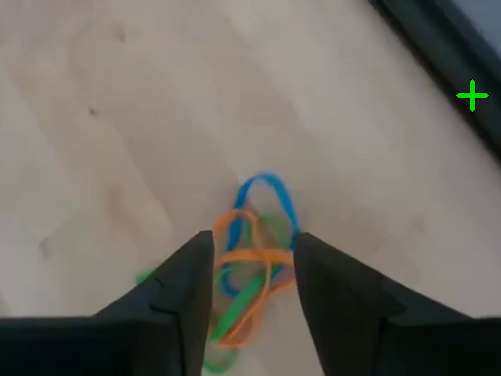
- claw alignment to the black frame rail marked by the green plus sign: 104 millimeters to the right, 42 millimeters up.
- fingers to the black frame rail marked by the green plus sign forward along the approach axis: 63 millimeters.
